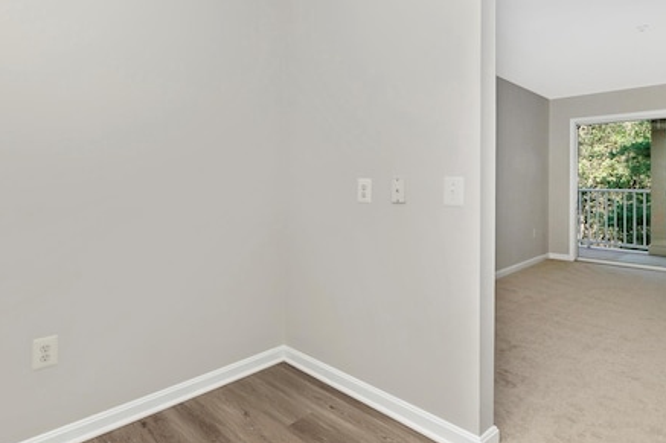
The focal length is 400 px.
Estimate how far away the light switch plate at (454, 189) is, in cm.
165.4
